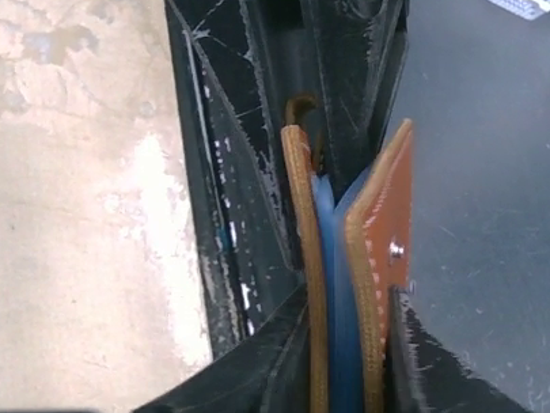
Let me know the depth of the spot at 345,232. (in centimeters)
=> Somewhere near 11.6 centimeters.
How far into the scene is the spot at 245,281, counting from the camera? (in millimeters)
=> I'd say 426 millimeters.
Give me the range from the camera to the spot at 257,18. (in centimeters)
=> Around 13.5 centimeters.
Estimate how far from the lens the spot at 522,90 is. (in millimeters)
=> The depth is 617 millimeters.
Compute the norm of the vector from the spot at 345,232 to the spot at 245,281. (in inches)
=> I'd say 12.4 inches.
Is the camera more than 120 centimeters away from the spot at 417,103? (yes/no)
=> No.
